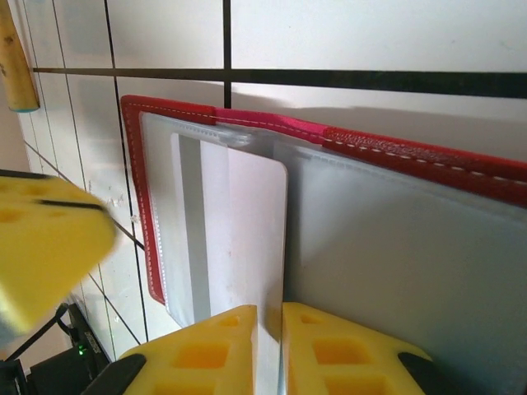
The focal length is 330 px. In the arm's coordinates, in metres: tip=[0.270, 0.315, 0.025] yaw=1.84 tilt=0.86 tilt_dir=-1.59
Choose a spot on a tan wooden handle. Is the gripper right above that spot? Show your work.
Tan wooden handle: pixel (22, 100)
Going straight down, the gripper lands at: (270, 320)
Error right in the image ~ -0.350 m
Error up in the image ~ 0.081 m
Image right, in the arm's axes = (cos(yaw), sin(yaw)) = (cos(1.84), sin(1.84)) = (-0.266, 0.964)
Image up, in the arm's axes = (-sin(yaw), cos(yaw)) = (-0.964, -0.266)
Move = error right * image right + error up * image up = -0.350 * (-0.266, 0.964) + 0.081 * (-0.964, -0.266) = (0.015, -0.359) m
Target = tip + move = (0.270, 0.315) + (0.015, -0.359) = (0.285, -0.044) m
Distance to move = sqrt(0.015**2 + (-0.359)**2) = 0.359 m
Lined up (within 0.02 m)? 0.359 >= 0.02, so no
